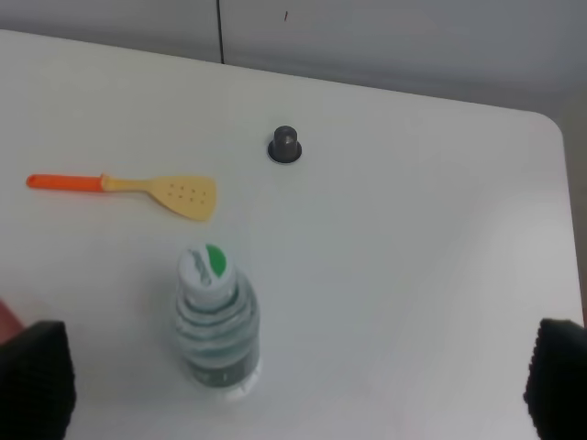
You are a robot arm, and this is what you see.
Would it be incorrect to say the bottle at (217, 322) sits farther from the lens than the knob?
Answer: Yes.
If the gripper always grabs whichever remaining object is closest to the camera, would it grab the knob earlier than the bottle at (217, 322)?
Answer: No.
